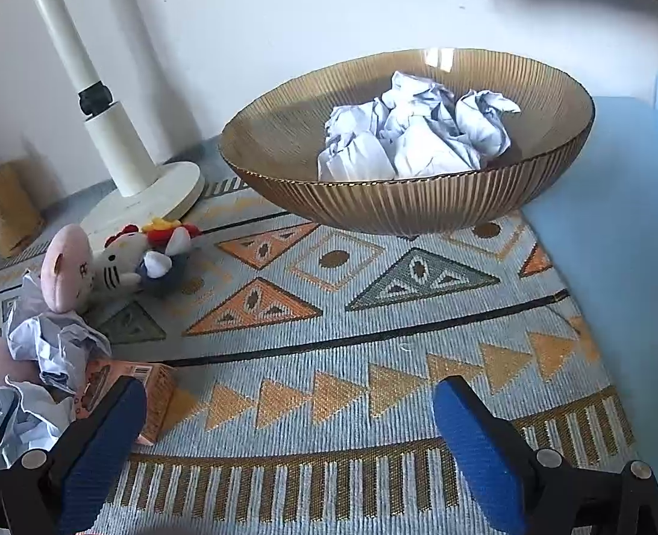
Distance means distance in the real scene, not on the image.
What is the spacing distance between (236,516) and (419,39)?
441 millimetres

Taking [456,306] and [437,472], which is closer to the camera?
[437,472]

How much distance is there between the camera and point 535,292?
7.21 inches

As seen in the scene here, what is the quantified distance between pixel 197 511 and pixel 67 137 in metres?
0.465

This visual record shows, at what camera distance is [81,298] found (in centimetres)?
19.7

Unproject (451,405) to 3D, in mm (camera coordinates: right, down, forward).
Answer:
(37, 40, 101)

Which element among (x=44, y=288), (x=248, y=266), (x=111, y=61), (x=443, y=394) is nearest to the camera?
(x=443, y=394)

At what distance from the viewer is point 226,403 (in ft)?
0.583

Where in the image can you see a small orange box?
(144,391)

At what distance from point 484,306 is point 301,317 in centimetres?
10.2

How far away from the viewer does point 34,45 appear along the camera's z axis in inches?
11.11

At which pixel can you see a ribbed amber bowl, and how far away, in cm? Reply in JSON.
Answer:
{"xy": [410, 204], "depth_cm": 16.7}

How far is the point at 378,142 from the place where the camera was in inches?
9.06

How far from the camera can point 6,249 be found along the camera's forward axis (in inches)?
15.64

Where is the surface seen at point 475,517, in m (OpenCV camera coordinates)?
(0.060, 0.096, 0.113)

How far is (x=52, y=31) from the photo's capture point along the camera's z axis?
23.6 cm

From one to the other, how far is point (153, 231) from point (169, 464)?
0.554ft

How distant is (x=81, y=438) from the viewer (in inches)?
2.67

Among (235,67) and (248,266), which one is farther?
(235,67)
